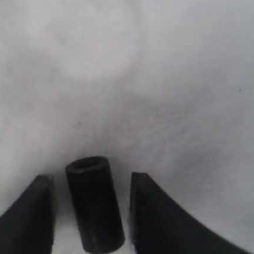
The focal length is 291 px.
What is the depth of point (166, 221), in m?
0.080
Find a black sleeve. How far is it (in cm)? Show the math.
Pixel: (95, 211)
Edge pixels: (74, 210), (116, 201)
Size in pixels = √((116 − 74)² + (210 − 201)²) = 43 px
Actual size ≈ 1.8 cm
Distance = focal length × actual size / size in pixels = 291 × 1.8 / 43 = 12.2 cm
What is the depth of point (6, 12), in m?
0.114
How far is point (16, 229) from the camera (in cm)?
7.7
